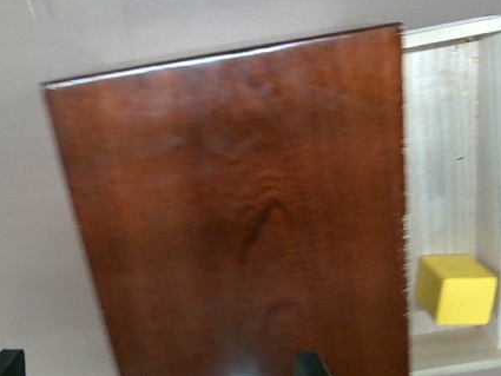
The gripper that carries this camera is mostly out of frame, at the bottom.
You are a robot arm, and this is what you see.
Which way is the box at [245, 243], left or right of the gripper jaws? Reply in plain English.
To grasp the box at [245, 243], the jaws have to slide right.
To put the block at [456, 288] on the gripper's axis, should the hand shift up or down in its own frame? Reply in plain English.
In the gripper's frame, pointing straight at the block at [456, 288] requires the gripper to move down.
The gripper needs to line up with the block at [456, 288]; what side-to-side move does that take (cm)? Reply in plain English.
Compared with the fingertips, the block at [456, 288] sits off to the side by 27.2 cm to the right.
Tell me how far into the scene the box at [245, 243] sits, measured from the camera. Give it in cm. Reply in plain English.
The distance from the camera to the box at [245, 243] is 35.8 cm.
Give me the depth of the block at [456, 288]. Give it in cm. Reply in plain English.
The camera sees the block at [456, 288] at a depth of 44.6 cm.
